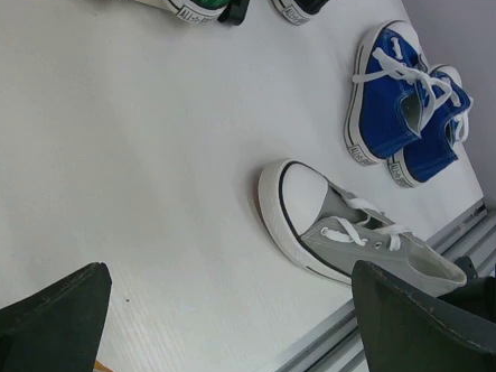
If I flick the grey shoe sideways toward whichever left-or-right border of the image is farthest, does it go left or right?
left
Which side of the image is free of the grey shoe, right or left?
left
